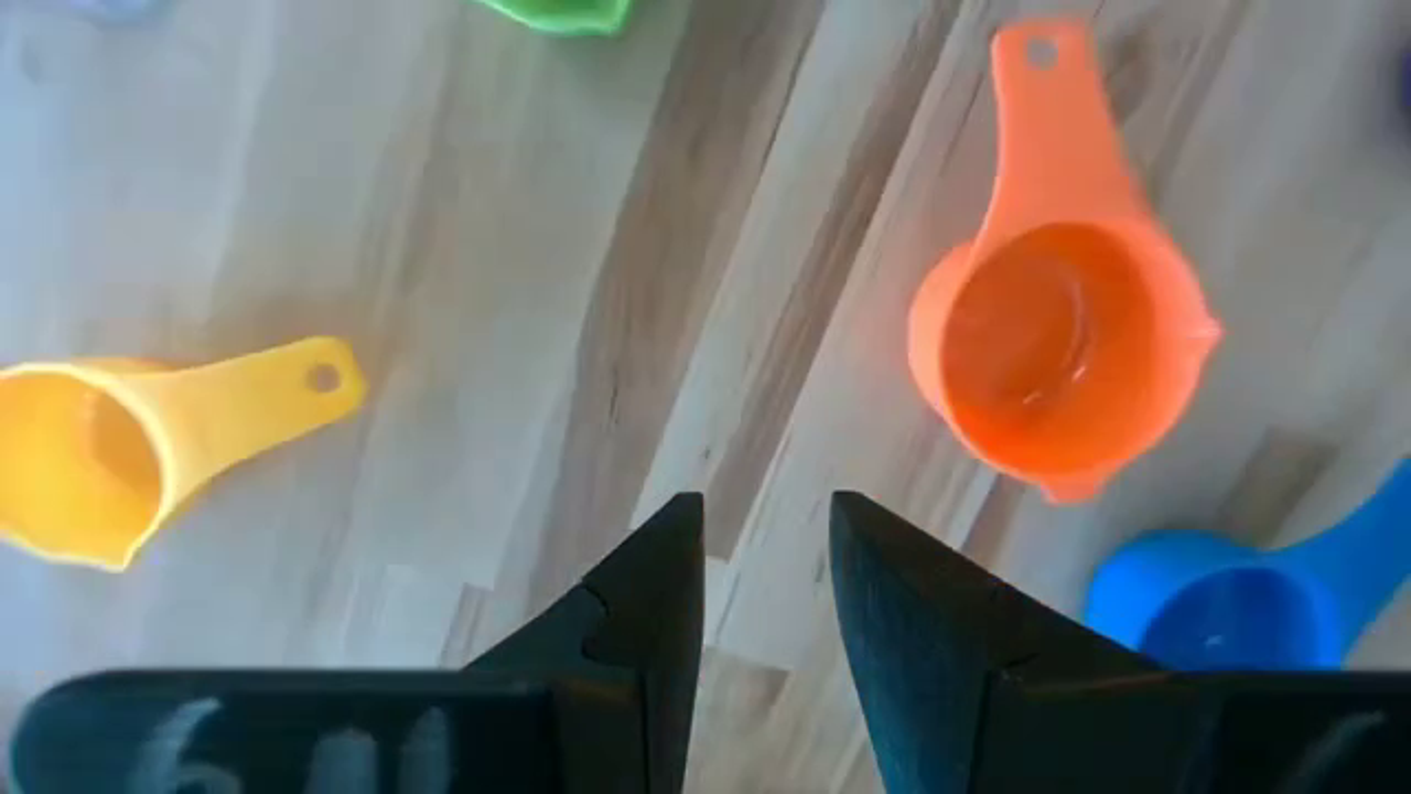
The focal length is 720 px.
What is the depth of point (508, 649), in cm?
6.2
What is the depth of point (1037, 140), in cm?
21.2
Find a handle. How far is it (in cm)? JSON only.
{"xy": [243, 404], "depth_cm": 24.0}
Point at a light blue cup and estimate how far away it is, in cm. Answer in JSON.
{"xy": [1213, 605], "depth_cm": 29.3}
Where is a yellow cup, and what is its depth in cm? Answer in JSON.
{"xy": [164, 428], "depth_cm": 23.5}
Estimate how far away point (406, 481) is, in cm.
28.5
